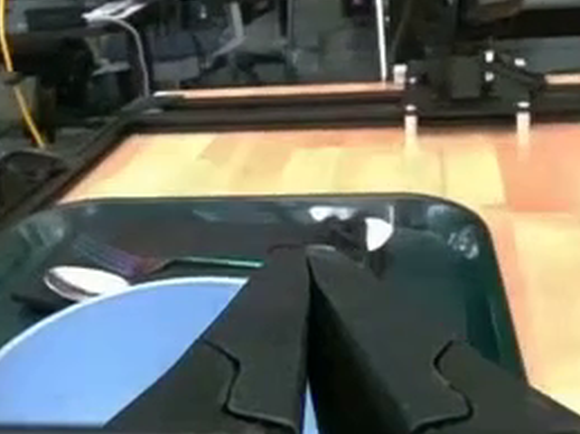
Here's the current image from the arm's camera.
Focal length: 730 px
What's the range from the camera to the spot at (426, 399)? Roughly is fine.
about 7 centimeters
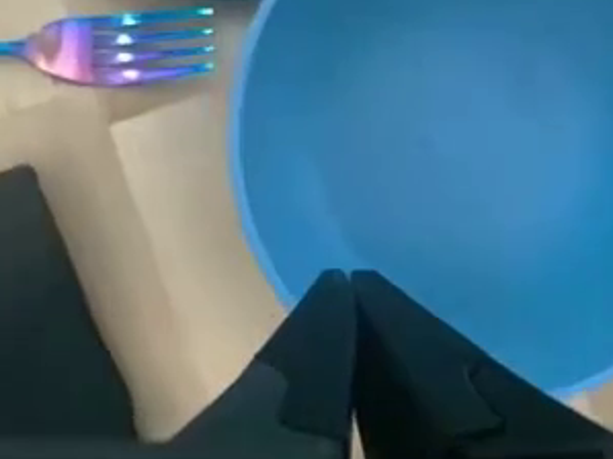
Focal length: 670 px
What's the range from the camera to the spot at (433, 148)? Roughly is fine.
about 24 centimeters
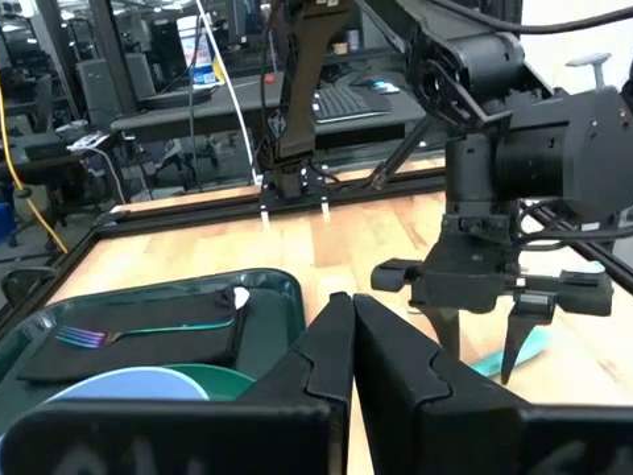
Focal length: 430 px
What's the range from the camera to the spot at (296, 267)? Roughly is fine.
about 61 centimeters
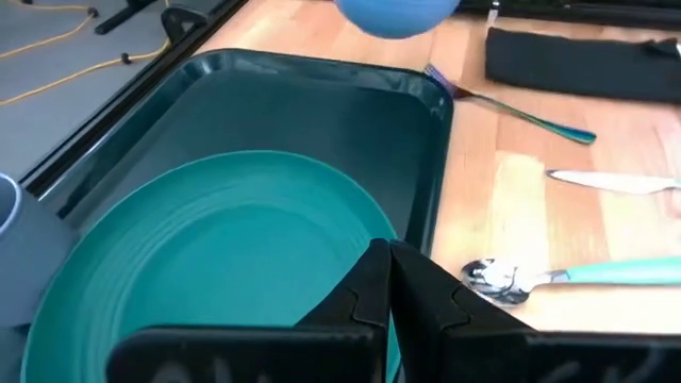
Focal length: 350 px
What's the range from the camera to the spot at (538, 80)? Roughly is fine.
about 44 centimeters
